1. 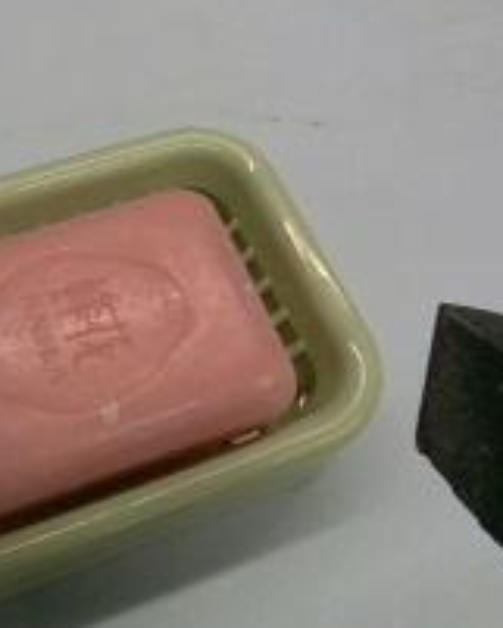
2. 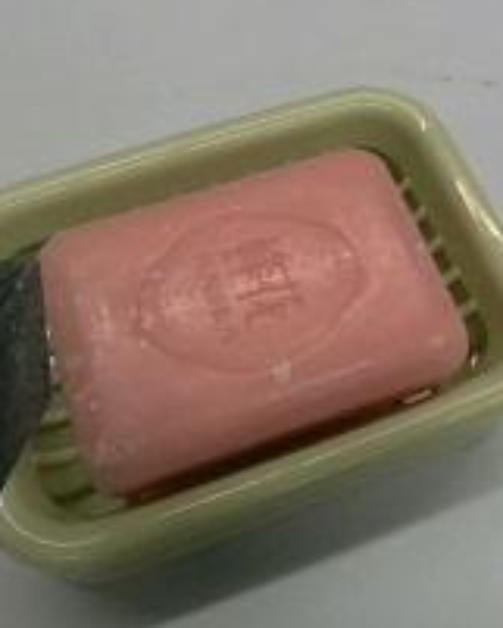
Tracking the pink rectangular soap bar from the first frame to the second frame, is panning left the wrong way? Yes
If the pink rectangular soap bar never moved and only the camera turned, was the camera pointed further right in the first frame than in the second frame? Yes
